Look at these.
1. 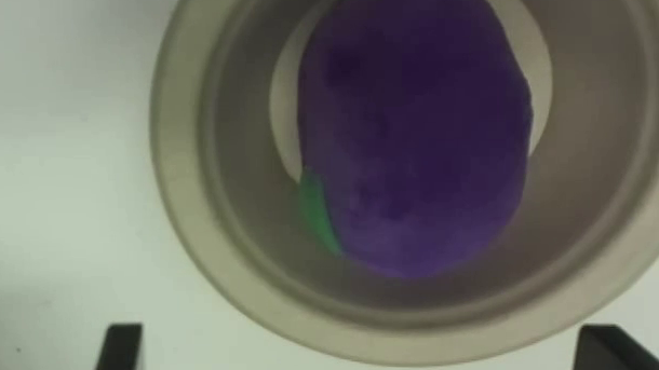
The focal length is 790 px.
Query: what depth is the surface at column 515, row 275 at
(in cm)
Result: 25.4 centimetres.
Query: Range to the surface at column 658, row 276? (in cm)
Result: 30.0 centimetres.
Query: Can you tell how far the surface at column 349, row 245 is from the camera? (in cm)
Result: 22.3 centimetres.
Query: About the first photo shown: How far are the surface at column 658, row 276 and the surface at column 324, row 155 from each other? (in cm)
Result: 14.8 centimetres.
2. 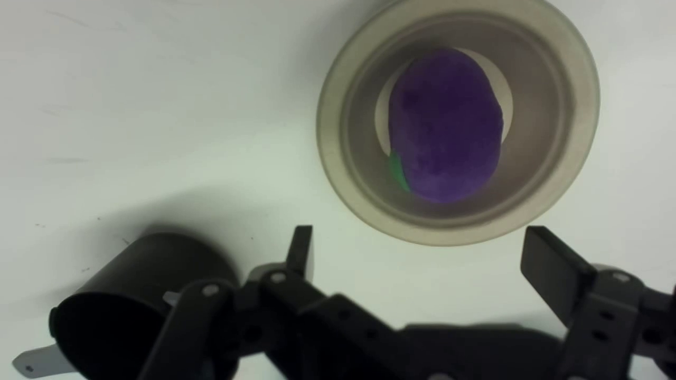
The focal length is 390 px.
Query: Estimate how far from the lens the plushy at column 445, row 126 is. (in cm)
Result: 18.8 centimetres.
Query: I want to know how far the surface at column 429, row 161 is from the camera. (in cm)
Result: 19.8 centimetres.
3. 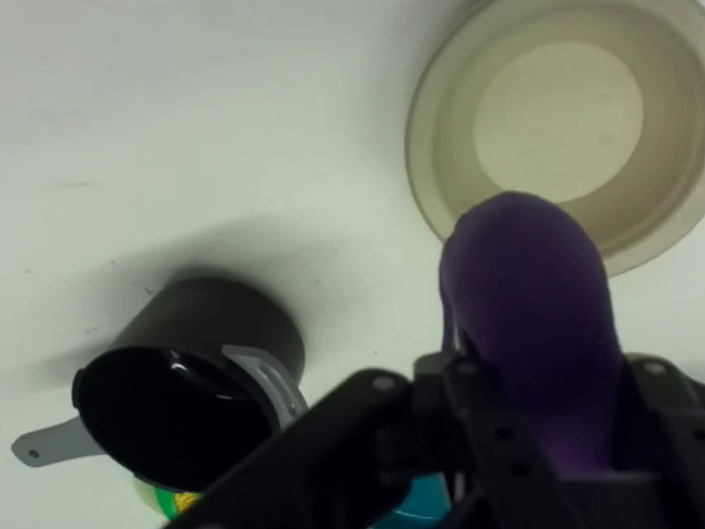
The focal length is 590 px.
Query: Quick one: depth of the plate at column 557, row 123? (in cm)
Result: 30.6 centimetres.
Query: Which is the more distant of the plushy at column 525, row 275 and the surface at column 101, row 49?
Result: The surface at column 101, row 49.
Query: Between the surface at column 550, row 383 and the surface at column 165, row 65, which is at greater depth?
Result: The surface at column 165, row 65.
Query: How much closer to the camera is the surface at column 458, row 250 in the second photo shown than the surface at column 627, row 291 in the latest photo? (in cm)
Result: 4.8 centimetres.
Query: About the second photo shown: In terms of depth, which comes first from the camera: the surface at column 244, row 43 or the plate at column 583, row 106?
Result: The plate at column 583, row 106.
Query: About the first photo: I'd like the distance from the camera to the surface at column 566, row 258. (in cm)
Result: 25.1 centimetres.
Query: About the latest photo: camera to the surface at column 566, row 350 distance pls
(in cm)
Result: 13.3 centimetres.
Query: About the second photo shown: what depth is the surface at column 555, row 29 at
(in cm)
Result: 19.6 centimetres.
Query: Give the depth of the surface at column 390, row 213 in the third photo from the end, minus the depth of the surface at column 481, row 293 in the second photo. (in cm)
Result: -11.8 centimetres.
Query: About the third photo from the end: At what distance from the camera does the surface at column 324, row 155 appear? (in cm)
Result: 21.6 centimetres.
